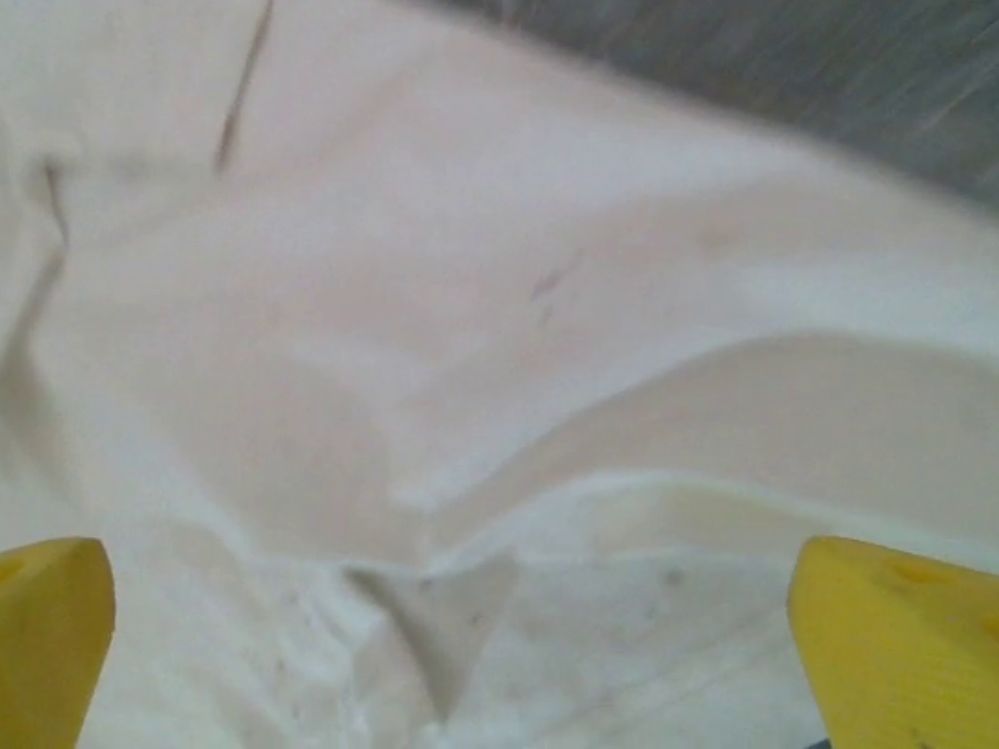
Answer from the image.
The lateral shift required before the jaws line up with the rumpled cloth seen at (x=458, y=342) is 0.2 cm right.
The rumpled cloth seen at (x=458, y=342) sits 17.2 cm from the camera.
